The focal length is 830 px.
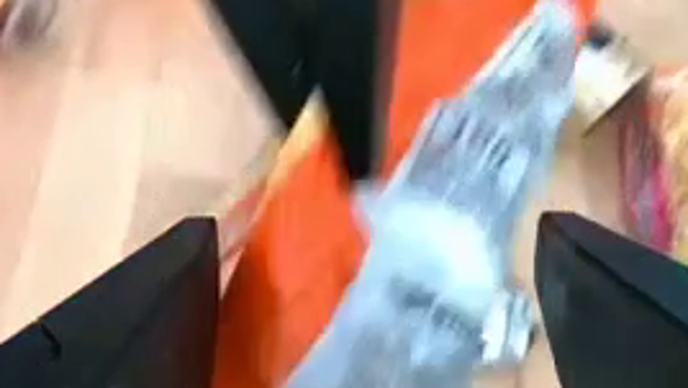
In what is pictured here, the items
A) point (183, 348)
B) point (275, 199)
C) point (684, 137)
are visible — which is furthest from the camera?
point (684, 137)

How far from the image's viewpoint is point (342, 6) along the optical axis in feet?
0.364

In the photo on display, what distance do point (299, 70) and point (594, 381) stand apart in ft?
0.177

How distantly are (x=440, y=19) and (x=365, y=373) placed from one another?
0.056 metres

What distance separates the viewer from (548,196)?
0.451m

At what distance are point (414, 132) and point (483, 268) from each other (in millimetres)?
23

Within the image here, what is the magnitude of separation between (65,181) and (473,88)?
0.998 feet

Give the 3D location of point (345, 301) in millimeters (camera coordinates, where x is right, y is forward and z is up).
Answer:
(0, 112, -14)

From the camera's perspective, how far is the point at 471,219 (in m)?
0.130

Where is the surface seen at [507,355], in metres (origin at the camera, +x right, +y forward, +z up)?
(0.075, 0.401, -0.074)

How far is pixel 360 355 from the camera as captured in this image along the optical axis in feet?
0.369

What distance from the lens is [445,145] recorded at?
0.131 meters

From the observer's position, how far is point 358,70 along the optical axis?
0.114 metres

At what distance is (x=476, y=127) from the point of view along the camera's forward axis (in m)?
0.135

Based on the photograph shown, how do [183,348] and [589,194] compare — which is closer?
[183,348]

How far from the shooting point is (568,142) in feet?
1.534

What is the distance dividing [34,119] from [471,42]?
32.3 centimetres

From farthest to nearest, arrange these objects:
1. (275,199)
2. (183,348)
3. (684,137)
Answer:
(684,137), (275,199), (183,348)

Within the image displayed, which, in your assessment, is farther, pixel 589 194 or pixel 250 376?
pixel 589 194

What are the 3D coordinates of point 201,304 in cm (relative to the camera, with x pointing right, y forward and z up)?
(-1.6, 9.4, -1.2)

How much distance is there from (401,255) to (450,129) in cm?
2.4

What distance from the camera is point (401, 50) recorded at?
127mm
